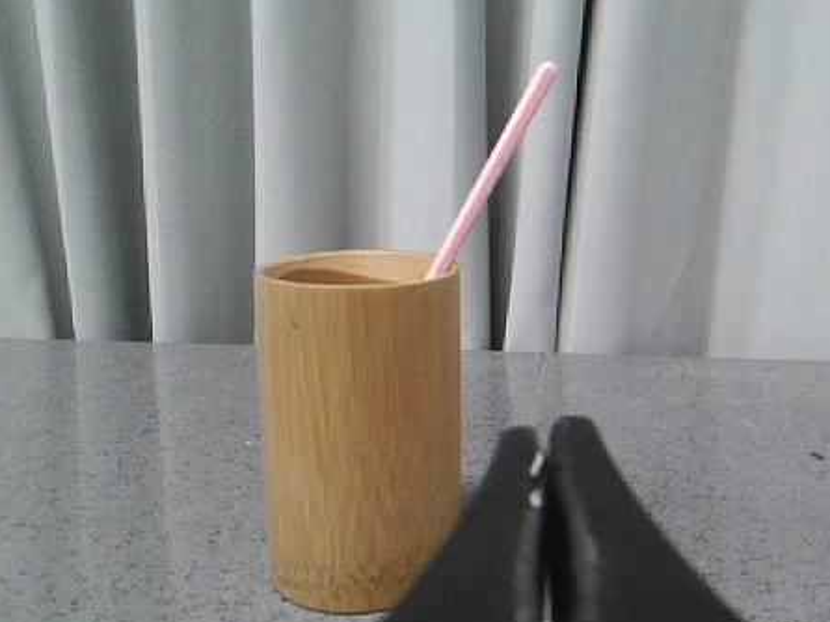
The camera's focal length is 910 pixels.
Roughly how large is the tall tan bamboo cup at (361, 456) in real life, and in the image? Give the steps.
True size ≈ 14.9 cm
Edges: (356, 252), (365, 611)
Size in the image = √((365 - 356)² + (611 - 252)²) = 359 px
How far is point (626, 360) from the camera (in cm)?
69.0
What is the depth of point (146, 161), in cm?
71.6
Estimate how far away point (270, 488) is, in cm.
36.3
